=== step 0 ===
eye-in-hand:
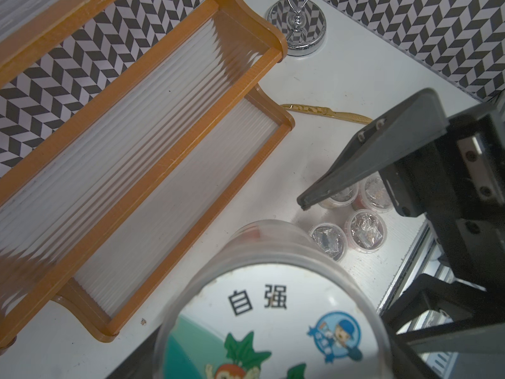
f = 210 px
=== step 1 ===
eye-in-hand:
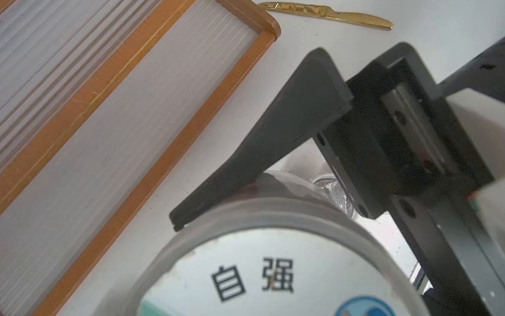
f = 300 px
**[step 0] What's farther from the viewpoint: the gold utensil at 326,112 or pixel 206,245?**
The gold utensil at 326,112 is the more distant one.

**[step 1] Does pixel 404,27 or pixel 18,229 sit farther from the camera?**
Pixel 404,27, I'd say.

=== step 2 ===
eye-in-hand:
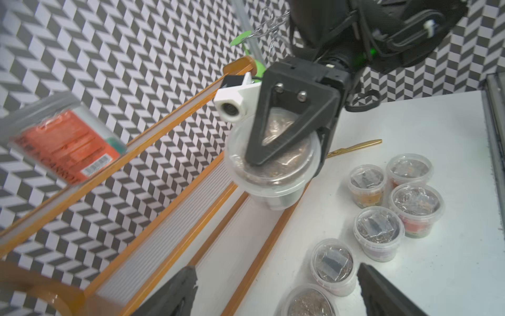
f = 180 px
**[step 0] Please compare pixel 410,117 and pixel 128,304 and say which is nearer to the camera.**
Pixel 410,117 is the nearer one.

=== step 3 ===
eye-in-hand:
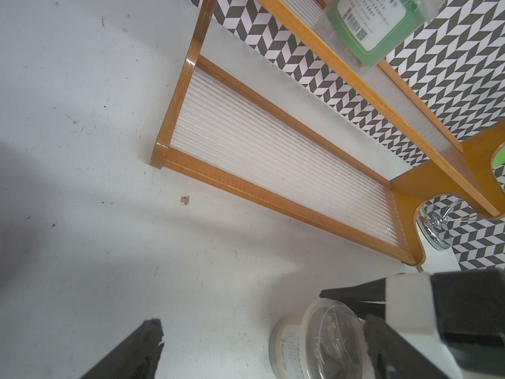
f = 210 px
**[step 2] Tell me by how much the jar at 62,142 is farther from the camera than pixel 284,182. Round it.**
The jar at 62,142 is farther by 8 cm.

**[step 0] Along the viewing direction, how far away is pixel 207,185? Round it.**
That's 43 cm.

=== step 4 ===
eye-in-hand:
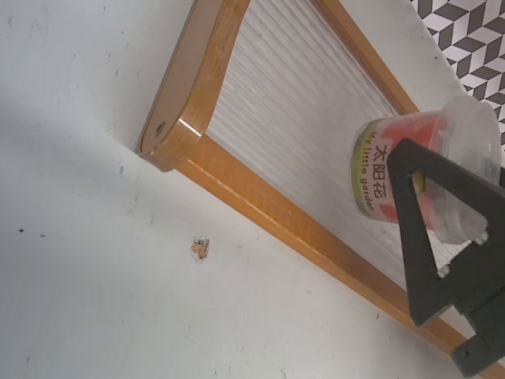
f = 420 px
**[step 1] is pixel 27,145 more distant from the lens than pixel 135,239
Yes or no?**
no

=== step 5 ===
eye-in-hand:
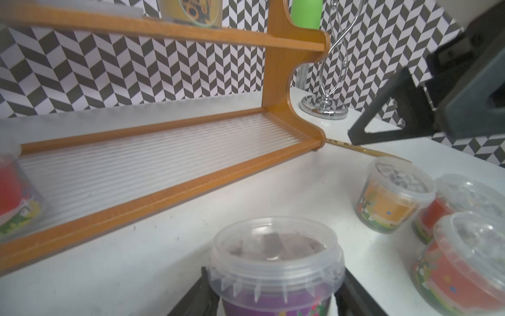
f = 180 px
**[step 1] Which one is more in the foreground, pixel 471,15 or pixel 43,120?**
Pixel 43,120, I think.

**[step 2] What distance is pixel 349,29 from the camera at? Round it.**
Approximately 19 cm.

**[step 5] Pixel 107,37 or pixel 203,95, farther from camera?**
Pixel 203,95 is further away.

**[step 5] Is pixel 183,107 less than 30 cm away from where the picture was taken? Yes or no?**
no

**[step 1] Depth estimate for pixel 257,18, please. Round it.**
42 cm, roughly.

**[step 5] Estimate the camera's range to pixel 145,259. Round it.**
Maybe 16 cm.

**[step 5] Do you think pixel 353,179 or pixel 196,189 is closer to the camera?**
Going with pixel 196,189.

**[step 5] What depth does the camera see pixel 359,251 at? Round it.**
19 cm from the camera.

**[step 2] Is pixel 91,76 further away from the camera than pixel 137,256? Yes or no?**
yes

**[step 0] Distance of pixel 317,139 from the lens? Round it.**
46 cm.

